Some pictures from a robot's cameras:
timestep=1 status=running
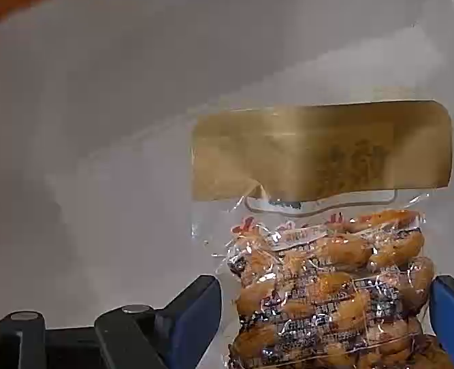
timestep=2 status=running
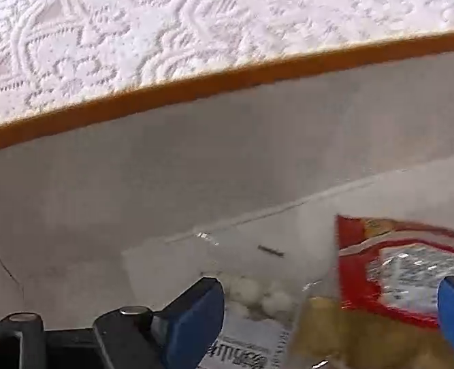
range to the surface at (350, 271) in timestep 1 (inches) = 5
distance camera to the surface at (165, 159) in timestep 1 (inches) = 9
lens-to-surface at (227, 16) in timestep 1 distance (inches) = 8
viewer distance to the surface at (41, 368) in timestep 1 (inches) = 3
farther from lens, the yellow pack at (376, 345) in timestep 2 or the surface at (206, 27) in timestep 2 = surface at (206, 27) in timestep 2
